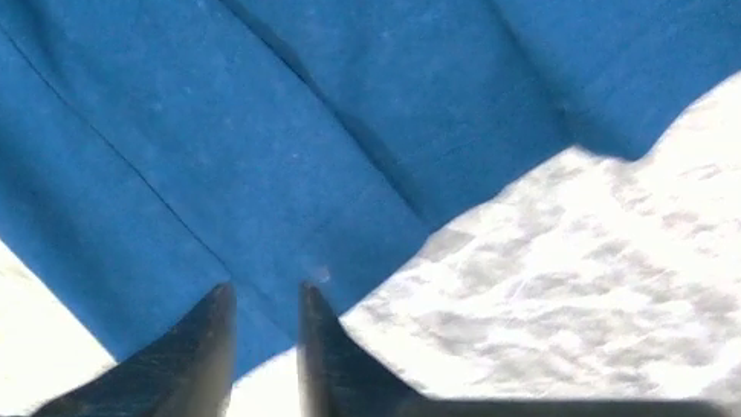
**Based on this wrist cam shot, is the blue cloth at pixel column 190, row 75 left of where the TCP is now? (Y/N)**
Y.

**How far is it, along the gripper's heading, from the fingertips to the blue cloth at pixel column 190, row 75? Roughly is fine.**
It's 3 in.

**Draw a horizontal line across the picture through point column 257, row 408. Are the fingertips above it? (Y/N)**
Y.

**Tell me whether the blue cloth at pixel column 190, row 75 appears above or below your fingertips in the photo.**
In the photo, the blue cloth at pixel column 190, row 75 is above the fingertips.

